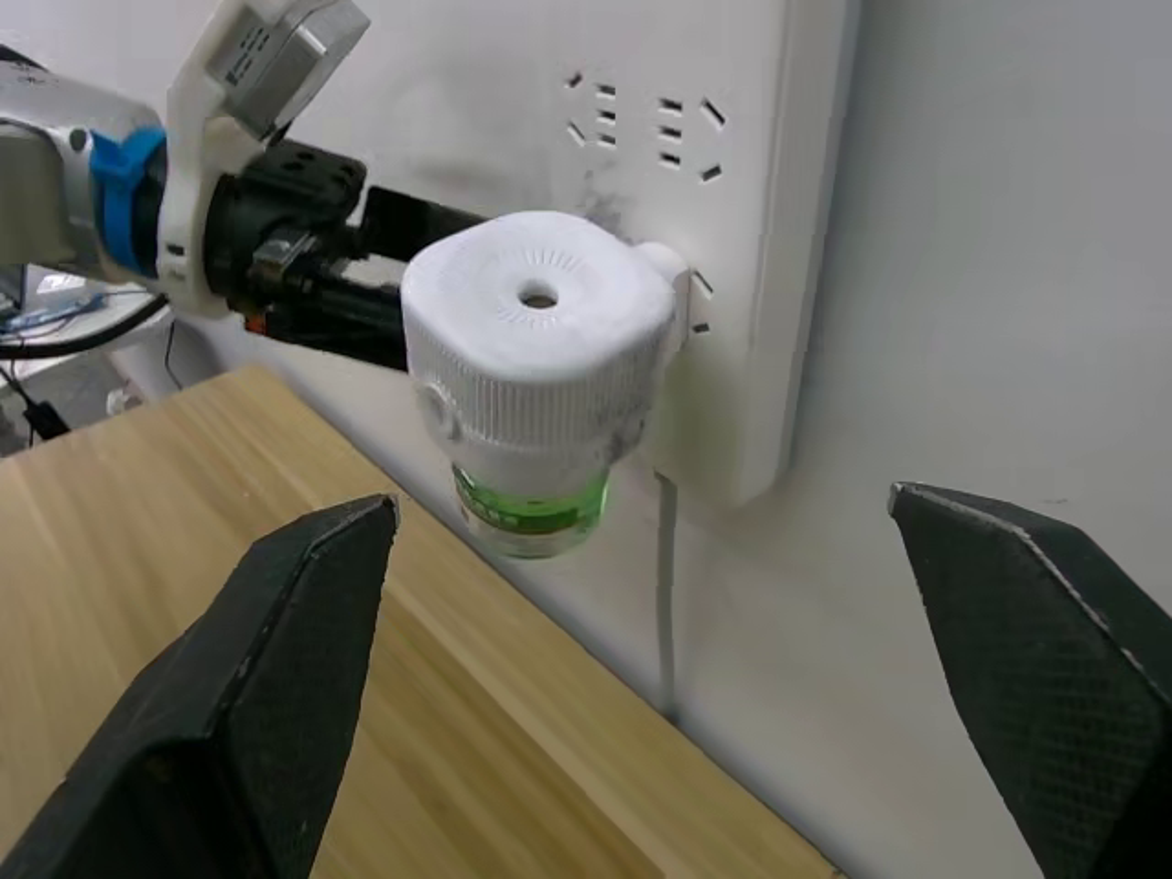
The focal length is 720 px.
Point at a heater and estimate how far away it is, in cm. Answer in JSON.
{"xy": [539, 339], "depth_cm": 14.1}
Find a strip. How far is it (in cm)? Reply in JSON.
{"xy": [770, 240], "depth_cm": 16.8}
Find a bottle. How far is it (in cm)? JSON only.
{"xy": [531, 508], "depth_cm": 17.4}
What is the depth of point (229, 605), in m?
0.069
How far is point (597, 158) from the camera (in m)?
0.191
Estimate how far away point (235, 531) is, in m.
0.464
